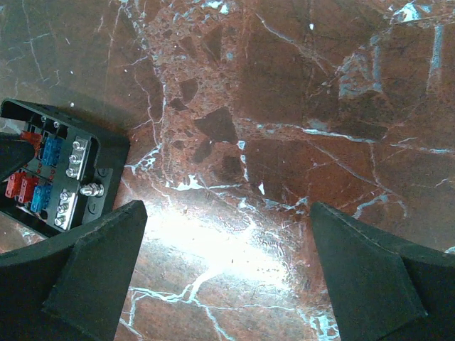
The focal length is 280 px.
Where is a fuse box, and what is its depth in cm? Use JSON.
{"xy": [65, 188], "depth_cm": 19.8}
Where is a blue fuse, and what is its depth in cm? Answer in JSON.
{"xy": [41, 195], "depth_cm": 20.0}
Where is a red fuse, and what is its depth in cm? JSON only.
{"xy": [29, 182], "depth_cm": 20.3}
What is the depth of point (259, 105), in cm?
18.0
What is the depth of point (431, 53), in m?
0.153
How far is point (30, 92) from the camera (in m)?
0.228
